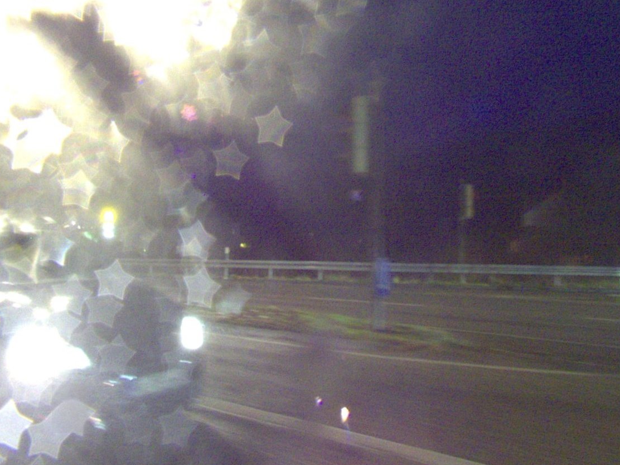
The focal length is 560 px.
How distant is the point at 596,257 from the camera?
77.7 ft

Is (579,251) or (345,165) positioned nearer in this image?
(345,165)

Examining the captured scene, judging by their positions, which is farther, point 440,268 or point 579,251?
point 579,251

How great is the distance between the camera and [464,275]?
807 inches

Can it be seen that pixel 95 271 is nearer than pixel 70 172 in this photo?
Yes

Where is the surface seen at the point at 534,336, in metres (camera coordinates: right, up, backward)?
(3.26, -1.49, -8.81)

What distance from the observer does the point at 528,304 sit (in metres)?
13.4

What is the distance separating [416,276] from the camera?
23.0 m

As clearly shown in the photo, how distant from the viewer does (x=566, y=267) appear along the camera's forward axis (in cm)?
2004

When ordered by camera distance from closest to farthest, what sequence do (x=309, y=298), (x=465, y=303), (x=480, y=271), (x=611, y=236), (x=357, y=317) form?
(x=357, y=317) < (x=465, y=303) < (x=309, y=298) < (x=480, y=271) < (x=611, y=236)

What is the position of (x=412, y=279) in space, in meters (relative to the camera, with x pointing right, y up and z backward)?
(3.93, -1.80, -22.64)

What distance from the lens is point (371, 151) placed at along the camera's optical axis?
28.2ft

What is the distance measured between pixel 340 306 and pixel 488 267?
9.26 m

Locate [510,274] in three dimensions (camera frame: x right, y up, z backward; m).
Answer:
(6.70, -1.38, -20.12)

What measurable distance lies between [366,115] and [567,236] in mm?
17925

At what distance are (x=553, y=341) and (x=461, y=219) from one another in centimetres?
1287

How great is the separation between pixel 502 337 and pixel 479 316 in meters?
2.37

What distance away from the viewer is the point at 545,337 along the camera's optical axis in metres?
8.87

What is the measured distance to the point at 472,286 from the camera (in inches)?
793

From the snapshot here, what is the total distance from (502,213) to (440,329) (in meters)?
18.8

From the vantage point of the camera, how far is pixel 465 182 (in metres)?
20.9

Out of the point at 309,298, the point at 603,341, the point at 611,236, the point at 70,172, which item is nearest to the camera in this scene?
the point at 603,341

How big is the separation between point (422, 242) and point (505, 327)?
52.5ft
